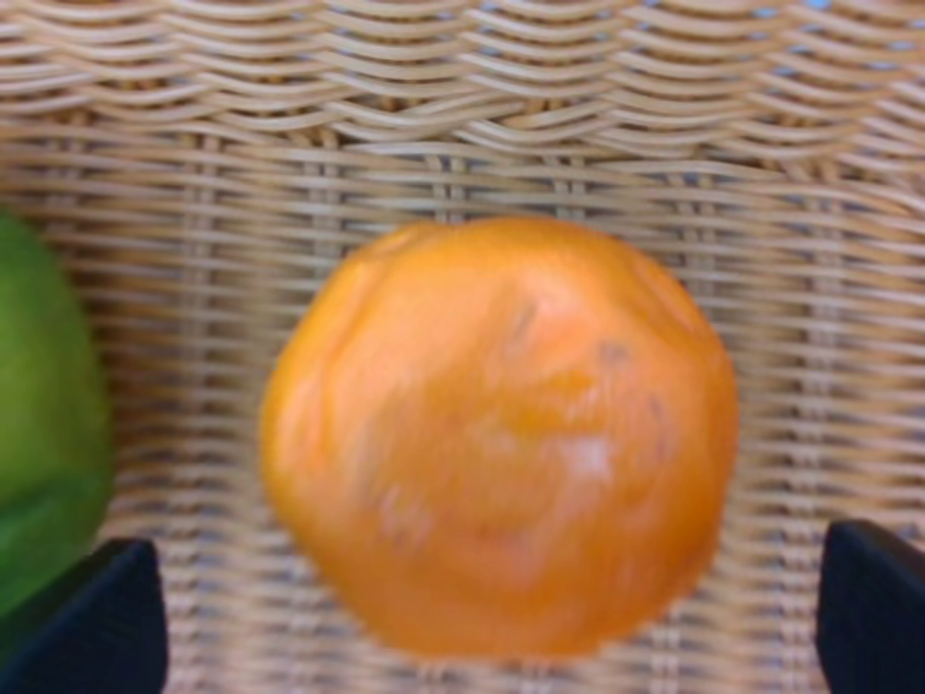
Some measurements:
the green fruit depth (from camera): 13 cm
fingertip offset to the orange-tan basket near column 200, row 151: Left: 5 cm; up: 5 cm; forward: 7 cm
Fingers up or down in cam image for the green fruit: Up
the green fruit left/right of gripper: Left
